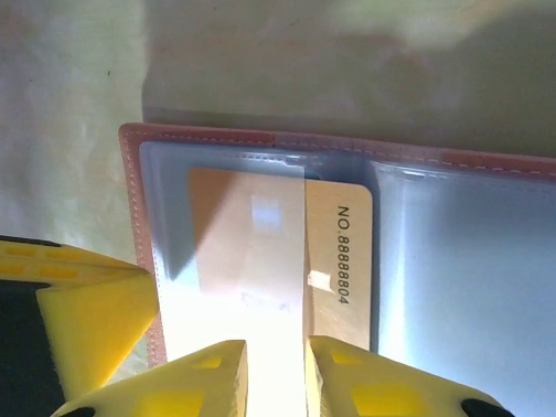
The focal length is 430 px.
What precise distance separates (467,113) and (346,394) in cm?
6.0

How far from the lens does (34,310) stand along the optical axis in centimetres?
10.1

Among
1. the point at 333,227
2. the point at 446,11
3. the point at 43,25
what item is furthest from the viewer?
the point at 43,25

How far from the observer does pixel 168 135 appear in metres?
0.134

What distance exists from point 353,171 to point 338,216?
0.038ft

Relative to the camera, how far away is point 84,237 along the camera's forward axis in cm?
18.3

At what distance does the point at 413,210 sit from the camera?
9.5cm

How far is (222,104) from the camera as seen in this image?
121 mm

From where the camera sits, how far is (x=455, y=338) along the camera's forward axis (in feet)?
0.314

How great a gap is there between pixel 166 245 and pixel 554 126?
0.369 feet

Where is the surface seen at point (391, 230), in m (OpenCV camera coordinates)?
(0.026, 0.005, 0.099)

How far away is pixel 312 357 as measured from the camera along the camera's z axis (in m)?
0.081

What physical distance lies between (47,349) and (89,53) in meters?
0.098

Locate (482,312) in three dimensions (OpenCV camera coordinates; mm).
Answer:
(42, 21, 90)

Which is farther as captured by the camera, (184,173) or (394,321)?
(184,173)

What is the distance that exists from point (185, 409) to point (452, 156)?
0.071 meters

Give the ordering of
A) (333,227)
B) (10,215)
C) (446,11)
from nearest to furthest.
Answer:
(446,11) → (333,227) → (10,215)

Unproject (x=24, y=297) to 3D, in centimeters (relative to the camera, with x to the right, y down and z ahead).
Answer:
(-5.9, 2.1, 10.0)

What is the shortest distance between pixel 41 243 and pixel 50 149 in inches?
2.17

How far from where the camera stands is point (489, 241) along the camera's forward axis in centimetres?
8.6

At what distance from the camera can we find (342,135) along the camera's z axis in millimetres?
104

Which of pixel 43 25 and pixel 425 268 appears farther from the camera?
pixel 43 25
